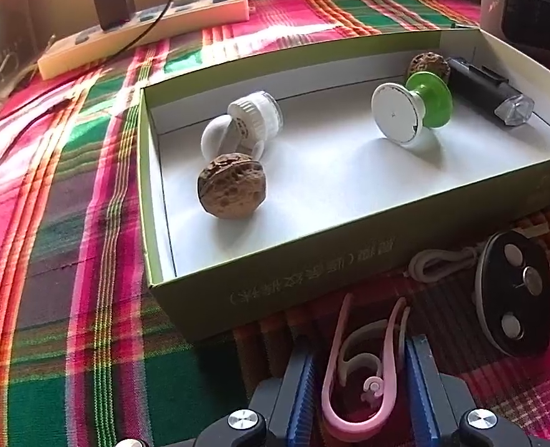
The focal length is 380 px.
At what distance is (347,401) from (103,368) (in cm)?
9.3

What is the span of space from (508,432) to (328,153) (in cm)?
15.7

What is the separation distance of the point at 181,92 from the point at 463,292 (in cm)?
18.2

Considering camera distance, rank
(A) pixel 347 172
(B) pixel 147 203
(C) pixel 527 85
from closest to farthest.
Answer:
(B) pixel 147 203 < (A) pixel 347 172 < (C) pixel 527 85

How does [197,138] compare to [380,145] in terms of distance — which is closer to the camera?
[380,145]

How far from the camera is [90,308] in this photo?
15.1 centimetres

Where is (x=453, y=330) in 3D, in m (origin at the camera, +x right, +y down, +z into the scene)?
(0.062, 0.038, 0.122)

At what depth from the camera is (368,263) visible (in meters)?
0.131

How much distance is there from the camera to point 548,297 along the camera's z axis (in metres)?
0.111

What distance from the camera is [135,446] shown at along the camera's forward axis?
2.68 inches

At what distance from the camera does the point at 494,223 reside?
14.3 cm

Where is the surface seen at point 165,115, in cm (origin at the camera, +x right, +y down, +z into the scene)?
(-6.7, -6.4, 21.8)

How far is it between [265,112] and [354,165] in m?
0.052

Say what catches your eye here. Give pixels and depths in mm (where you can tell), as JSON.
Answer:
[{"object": "green spool", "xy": [412, 108], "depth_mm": 171}, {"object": "pink clip", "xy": [359, 373], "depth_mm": 112}, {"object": "table", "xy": [16, 299]}]

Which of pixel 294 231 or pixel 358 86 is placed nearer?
pixel 294 231

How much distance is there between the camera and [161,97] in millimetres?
210

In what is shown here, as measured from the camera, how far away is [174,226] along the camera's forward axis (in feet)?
0.560

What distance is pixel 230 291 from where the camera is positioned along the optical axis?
11.8 cm
